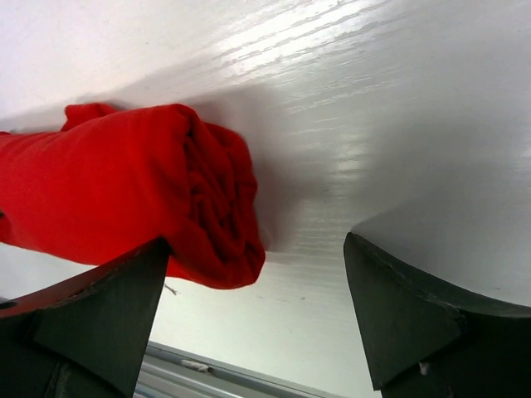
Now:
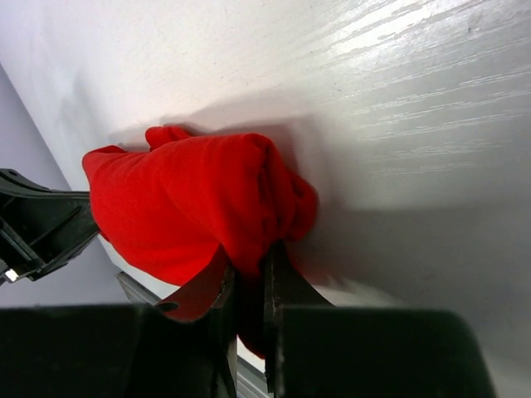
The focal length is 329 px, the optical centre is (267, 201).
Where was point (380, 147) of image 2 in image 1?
[291, 90]
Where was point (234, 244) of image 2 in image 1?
moved
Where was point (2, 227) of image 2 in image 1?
out of view
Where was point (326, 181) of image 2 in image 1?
[248, 127]
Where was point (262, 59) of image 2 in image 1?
[189, 23]
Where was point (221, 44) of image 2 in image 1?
[147, 11]
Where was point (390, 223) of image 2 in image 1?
[301, 154]
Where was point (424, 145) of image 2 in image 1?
[322, 84]
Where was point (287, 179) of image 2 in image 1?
[214, 128]
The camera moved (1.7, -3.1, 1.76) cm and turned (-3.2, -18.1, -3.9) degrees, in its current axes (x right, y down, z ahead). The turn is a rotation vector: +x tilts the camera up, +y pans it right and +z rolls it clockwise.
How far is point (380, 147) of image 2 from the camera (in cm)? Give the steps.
Match in image 1: (291, 90)
Lens distortion: small
Corrected for the turn = (291, 90) rotated by (3.2, 18.1, 3.9) degrees = (413, 65)
Parallax in y = 65 - 147 = -82 px
Pixels from centre = 65 - 201 = -136 px
Depth = (focal length * move down - pixels from centre * move ahead) / parallax = (329 * (-3.1) - (-136) * 1.76) / (-82) = (-1019.9 - (-239.36)) / (-82) = -780.54 / (-82) = 9.5 cm
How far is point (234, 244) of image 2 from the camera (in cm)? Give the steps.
Match in image 1: it moved, so can't triangulate
Estimated depth: about 11.3 cm
